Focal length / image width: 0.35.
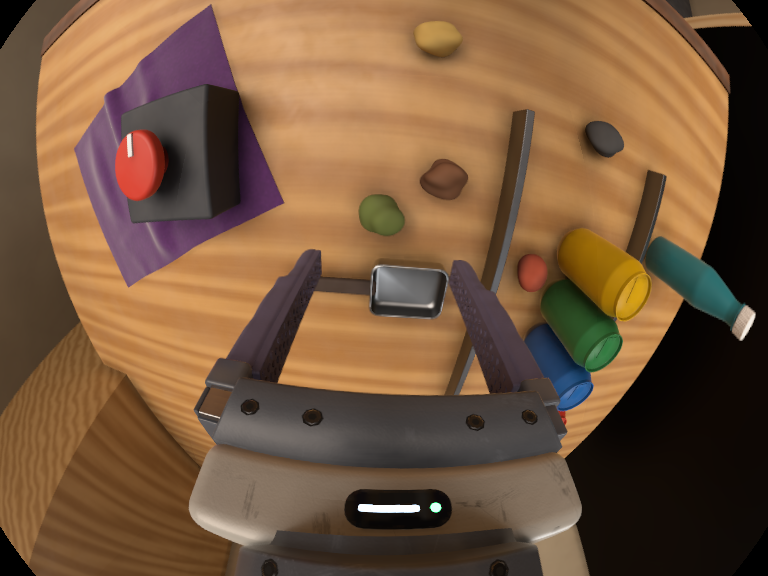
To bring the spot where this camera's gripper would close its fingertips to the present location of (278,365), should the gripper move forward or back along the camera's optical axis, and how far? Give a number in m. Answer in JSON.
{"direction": "back", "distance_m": 0.074}

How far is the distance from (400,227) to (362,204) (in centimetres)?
3.6

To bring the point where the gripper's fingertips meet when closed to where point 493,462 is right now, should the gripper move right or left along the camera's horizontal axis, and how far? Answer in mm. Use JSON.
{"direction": "right", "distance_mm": 22}

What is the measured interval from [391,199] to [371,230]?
0.102ft

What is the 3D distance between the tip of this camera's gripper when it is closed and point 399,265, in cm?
7.5

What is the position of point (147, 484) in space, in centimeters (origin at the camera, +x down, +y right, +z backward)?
(48.8, -58.7, -36.1)

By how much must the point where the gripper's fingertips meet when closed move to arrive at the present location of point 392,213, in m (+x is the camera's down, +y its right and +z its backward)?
(-0.046, 0.005, -0.043)

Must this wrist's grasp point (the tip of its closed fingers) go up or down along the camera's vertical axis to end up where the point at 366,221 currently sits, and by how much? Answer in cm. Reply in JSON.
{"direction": "up", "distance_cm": 4.1}

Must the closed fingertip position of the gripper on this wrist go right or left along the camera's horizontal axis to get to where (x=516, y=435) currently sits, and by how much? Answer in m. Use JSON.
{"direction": "right", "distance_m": 0.029}

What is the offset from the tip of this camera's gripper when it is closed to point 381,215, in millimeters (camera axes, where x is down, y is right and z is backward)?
(-43, -4, -40)

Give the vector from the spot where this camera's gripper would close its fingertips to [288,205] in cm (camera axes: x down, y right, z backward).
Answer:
(-6.2, -8.9, -6.4)

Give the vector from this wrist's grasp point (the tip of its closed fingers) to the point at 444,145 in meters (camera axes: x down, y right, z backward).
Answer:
(-0.107, 0.049, -0.037)

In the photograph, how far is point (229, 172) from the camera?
195 mm

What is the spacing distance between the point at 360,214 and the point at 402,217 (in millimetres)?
34

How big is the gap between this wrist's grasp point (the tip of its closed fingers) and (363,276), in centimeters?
10.2

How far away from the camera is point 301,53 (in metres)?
0.16

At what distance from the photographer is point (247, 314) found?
293 mm

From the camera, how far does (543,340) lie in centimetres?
26.6

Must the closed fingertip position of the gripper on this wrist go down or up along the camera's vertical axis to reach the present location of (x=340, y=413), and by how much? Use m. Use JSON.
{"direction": "down", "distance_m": 0.041}

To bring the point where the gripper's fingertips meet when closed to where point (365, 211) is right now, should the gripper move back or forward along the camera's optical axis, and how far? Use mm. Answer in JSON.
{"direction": "forward", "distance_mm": 44}
